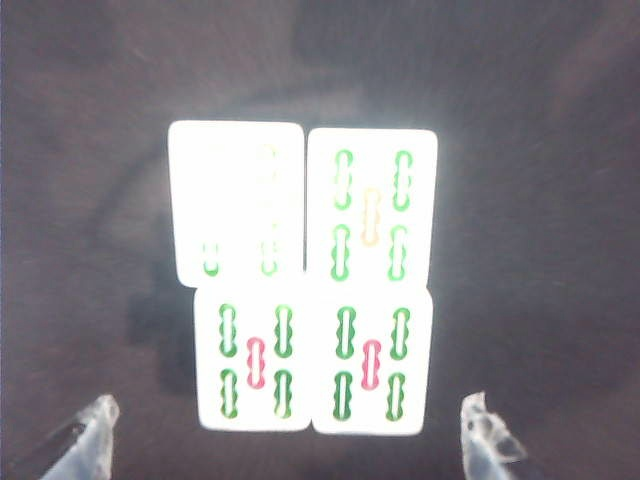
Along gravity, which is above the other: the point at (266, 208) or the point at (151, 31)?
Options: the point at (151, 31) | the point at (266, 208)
the point at (266, 208)
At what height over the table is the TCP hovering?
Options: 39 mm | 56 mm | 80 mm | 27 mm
56 mm
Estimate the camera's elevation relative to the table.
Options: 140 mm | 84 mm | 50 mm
140 mm
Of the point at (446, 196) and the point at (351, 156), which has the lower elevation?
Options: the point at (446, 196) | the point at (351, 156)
the point at (446, 196)
